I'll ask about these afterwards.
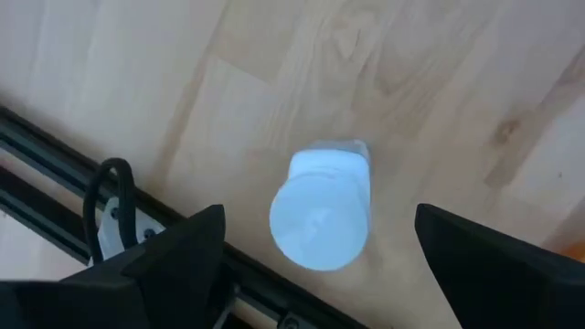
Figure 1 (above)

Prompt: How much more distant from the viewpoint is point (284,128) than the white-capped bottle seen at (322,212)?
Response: approximately 7.9cm

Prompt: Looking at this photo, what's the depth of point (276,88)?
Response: approximately 18.5cm

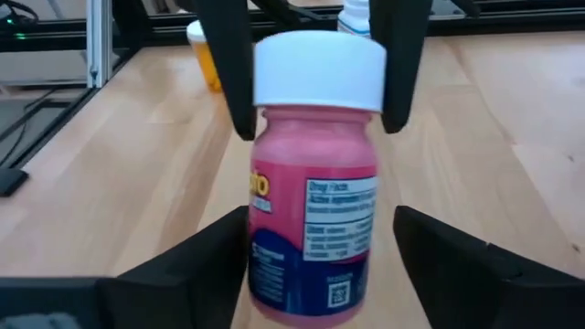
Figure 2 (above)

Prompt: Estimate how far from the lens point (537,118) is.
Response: approximately 25.4cm

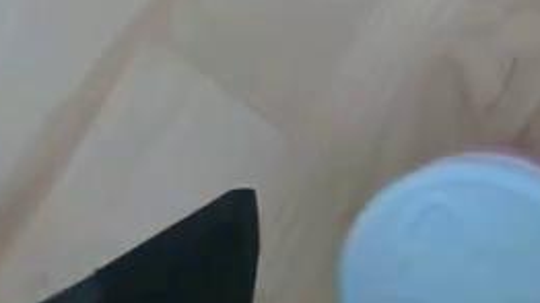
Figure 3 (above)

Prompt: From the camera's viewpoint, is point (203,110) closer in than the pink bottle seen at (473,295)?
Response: no

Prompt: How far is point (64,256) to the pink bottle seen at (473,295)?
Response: approximately 12.9cm

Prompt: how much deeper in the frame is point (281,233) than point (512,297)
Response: approximately 8.6cm

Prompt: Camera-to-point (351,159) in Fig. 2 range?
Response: approximately 7.9cm

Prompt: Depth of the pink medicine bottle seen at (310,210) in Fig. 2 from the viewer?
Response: approximately 7.5cm

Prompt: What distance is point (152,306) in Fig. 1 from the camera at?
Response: approximately 6.3cm

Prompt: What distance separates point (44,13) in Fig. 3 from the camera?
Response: approximately 18.4cm

